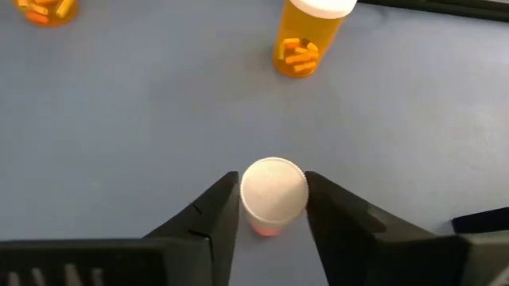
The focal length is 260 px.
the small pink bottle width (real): 0.027m.
